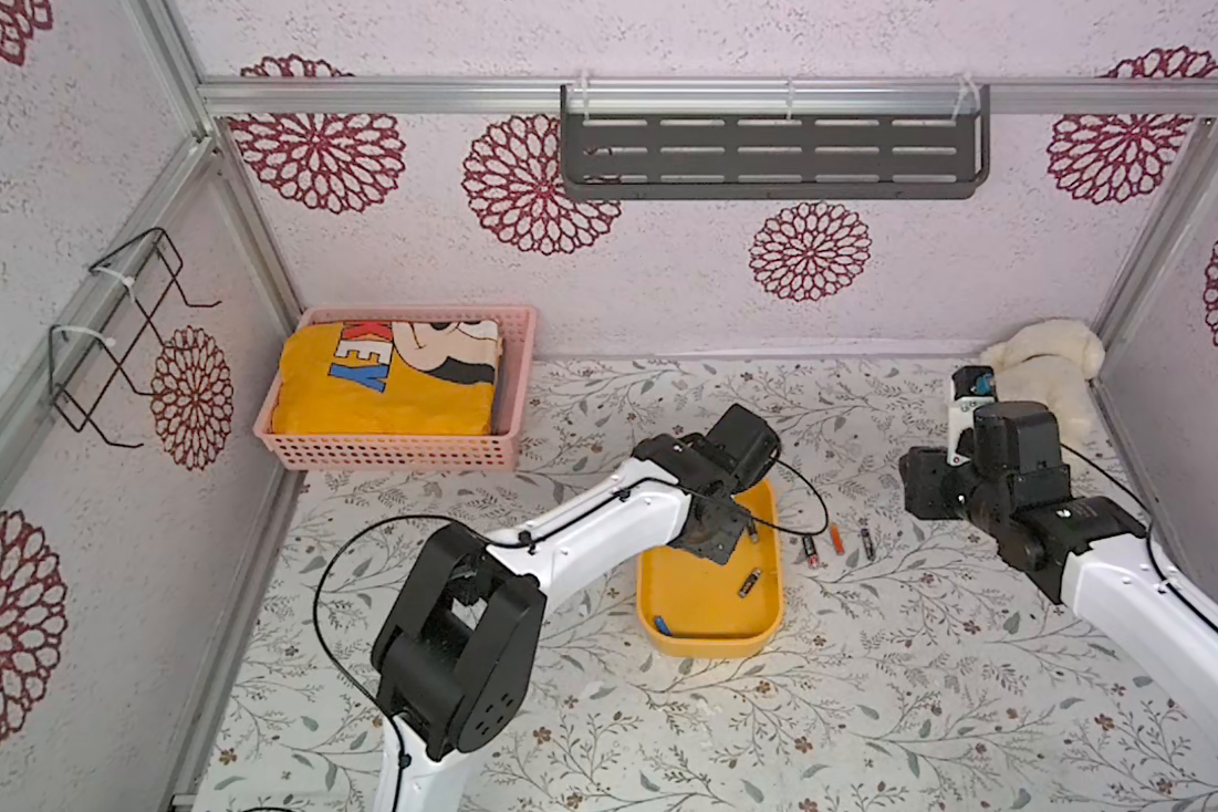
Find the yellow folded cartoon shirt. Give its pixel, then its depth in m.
(439, 376), 1.128 m
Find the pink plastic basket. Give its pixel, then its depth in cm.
(353, 386), 109.2 cm
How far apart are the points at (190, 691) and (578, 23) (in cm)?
88.5
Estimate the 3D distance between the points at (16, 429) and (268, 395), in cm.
42.8
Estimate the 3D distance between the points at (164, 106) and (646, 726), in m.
0.873
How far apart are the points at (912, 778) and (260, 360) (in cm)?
95.7
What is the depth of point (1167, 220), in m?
1.072
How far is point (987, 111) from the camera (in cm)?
92.4
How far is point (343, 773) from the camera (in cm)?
86.0
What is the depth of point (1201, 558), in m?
1.052
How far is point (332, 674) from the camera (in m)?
0.929
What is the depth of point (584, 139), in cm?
94.9
